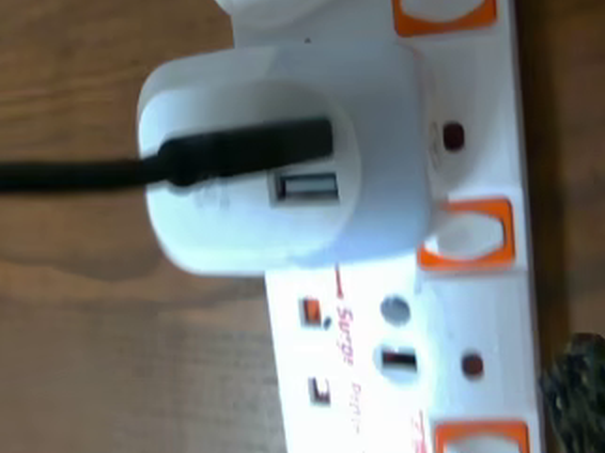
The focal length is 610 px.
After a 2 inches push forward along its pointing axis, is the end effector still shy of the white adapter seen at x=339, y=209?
No.
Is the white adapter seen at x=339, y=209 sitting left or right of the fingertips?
Right.
